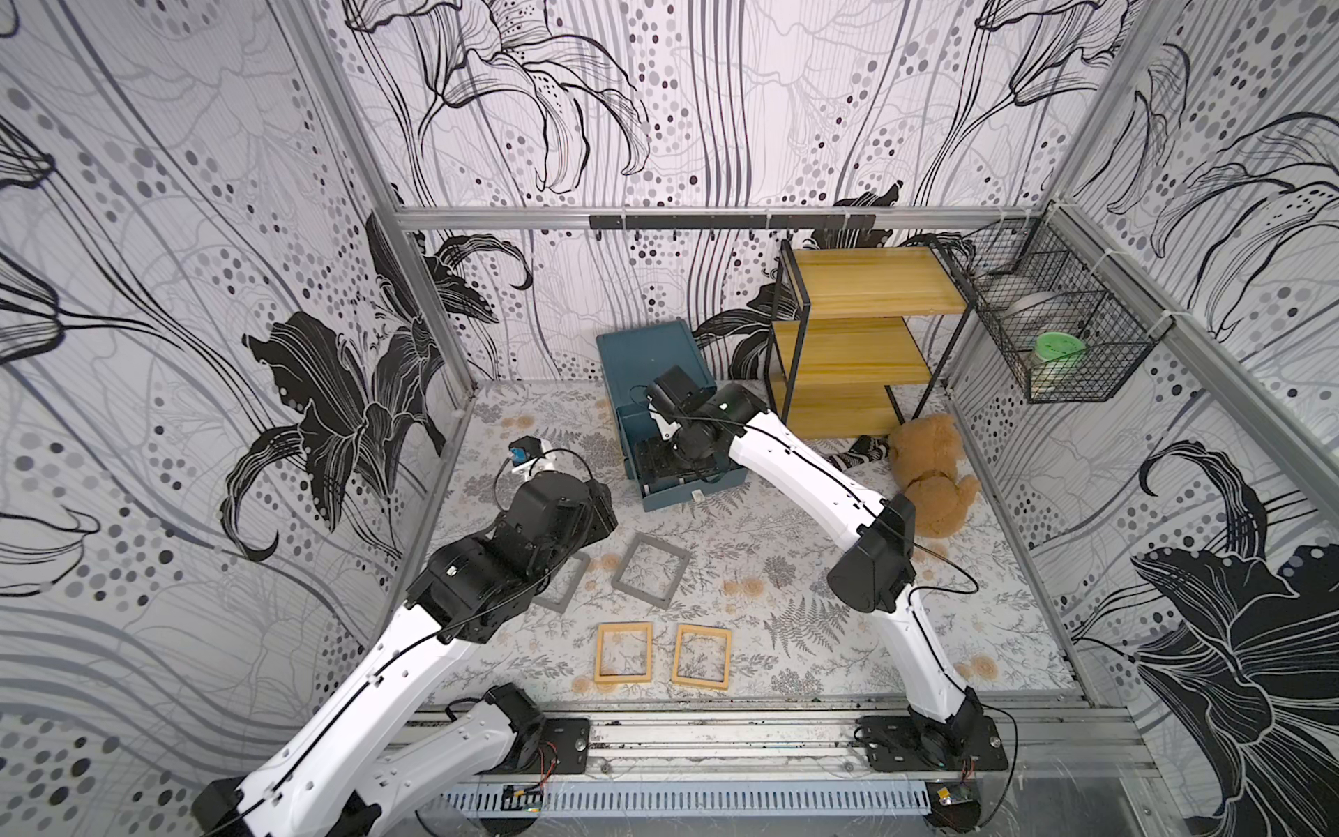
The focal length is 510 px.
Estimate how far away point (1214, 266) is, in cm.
65.7
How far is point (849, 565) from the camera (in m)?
0.555
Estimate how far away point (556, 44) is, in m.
0.749
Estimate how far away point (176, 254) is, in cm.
55.1
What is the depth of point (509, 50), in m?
0.753
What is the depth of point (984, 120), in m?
0.836
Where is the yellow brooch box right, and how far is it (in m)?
(703, 654), 0.840 m
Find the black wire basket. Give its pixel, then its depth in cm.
(1061, 310), 80.2 cm
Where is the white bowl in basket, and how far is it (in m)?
(1021, 304), 0.834 m
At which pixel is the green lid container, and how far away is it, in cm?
(1051, 344), 80.9 cm
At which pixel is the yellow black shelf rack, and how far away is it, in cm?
(860, 339), 108.2 cm
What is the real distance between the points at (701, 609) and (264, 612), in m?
0.631
